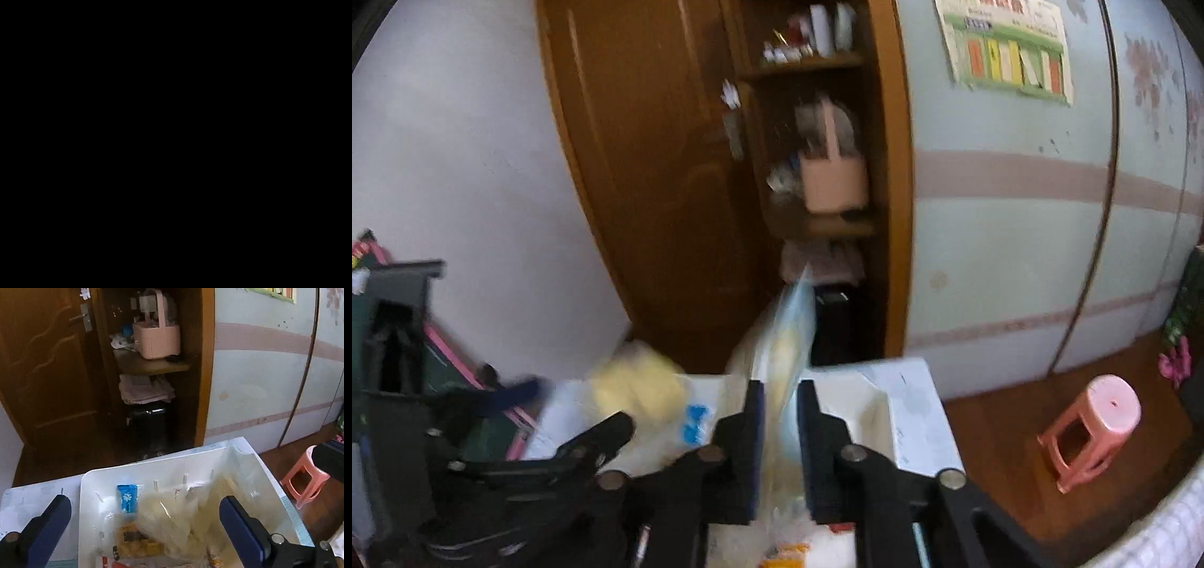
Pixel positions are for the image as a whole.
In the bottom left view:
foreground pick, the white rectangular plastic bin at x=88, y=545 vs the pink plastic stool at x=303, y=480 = the white rectangular plastic bin
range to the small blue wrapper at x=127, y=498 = 32.0 centimetres
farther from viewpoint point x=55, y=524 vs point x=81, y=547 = point x=81, y=547
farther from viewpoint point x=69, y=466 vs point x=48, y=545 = point x=69, y=466
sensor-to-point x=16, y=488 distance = 34.6 centimetres
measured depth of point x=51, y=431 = 133.8 centimetres
